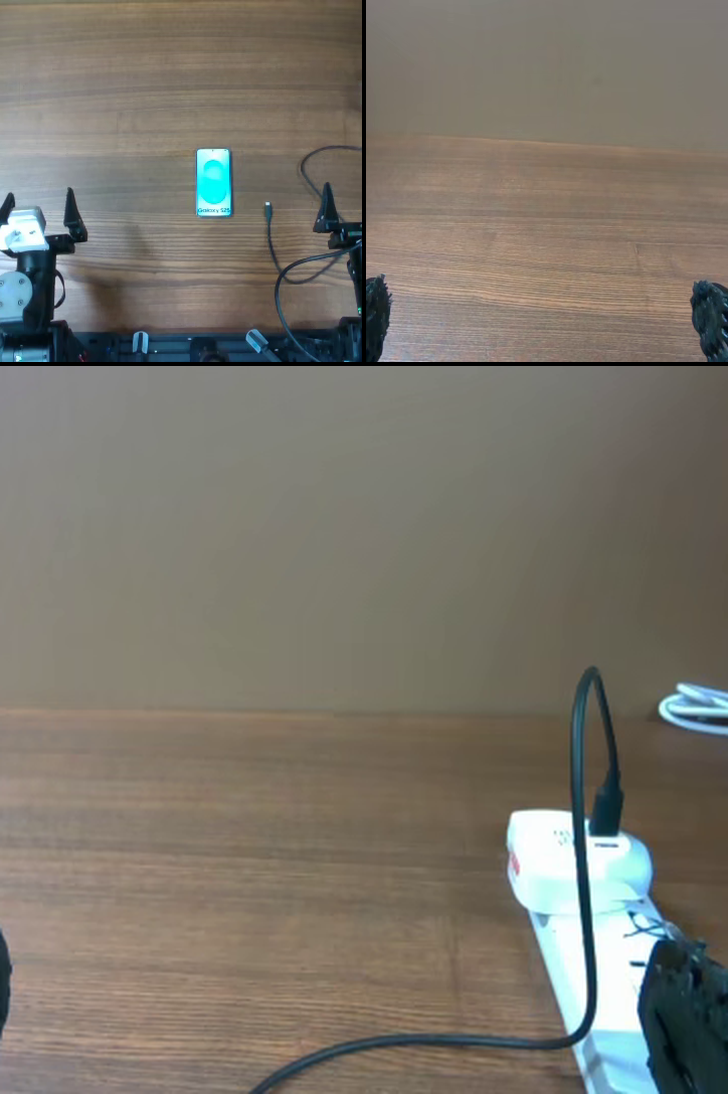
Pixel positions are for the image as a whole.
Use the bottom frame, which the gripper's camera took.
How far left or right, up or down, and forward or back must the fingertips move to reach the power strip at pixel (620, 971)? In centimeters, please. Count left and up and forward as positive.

-13.9, -16.4, 16.5

